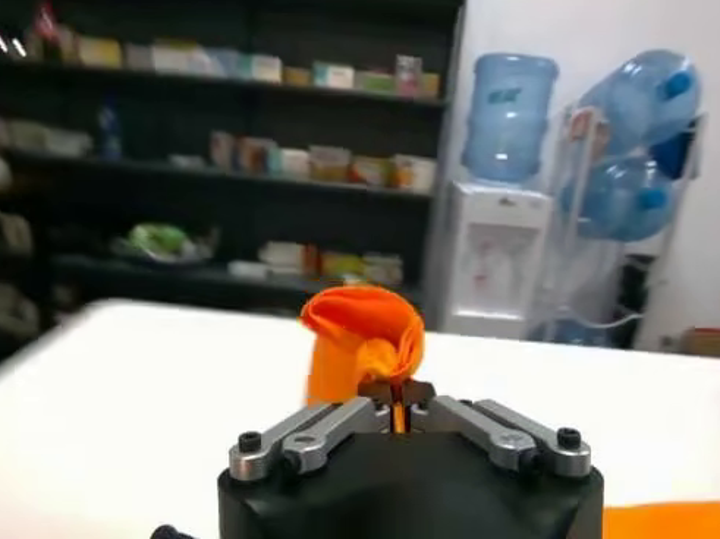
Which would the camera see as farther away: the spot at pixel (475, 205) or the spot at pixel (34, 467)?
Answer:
The more distant is the spot at pixel (475, 205).
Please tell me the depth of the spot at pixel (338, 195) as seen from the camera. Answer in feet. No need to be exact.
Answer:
Close to 6 feet.
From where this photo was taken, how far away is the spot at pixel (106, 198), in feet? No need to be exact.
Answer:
6 feet, roughly.
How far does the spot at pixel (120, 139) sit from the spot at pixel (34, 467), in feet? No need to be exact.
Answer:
About 6 feet.
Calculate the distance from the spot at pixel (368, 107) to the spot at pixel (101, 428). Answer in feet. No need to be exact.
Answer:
Around 5 feet, point to point.
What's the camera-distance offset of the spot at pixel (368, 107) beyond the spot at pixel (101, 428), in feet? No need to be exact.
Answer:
Roughly 5 feet.
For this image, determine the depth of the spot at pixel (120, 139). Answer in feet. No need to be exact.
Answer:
Depth: 6 feet.
